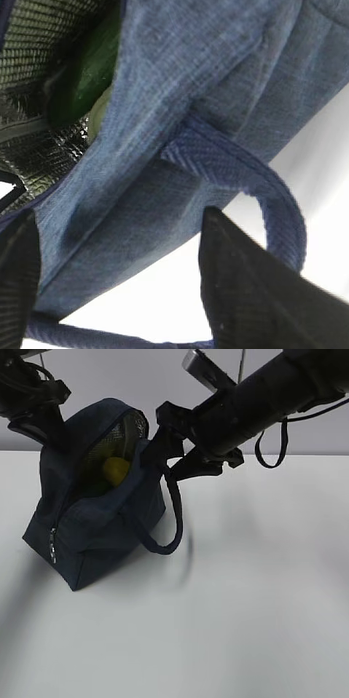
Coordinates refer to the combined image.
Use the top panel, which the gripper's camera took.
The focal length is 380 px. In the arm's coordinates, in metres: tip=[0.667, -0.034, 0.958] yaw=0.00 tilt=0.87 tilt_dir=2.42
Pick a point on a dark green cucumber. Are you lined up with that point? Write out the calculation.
Dark green cucumber: pixel (91, 67)
Going straight down, the gripper lands at: (288, 212)
Error right in the image ≈ -0.089 m
Error up in the image ≈ 0.094 m
Image right, in the arm's axes = (cos(yaw), sin(yaw)) = (cos(0.00), sin(0.00)) = (1.000, 0.000)
Image up, in the arm's axes = (-sin(yaw), cos(yaw)) = (0.000, 1.000)
Move = error right * image right + error up * image up = -0.089 * (1.000, 0.000) + 0.094 * (0.000, 1.000) = (-0.089, 0.094) m
New position = tip + move = (0.667, -0.034) + (-0.089, 0.094) = (0.578, 0.060) m
Distance to move = sqrt((-0.089)^2 + 0.094^2) = 0.129 m
Lined up (within 0.02 m)? 0.129 >= 0.02, so no
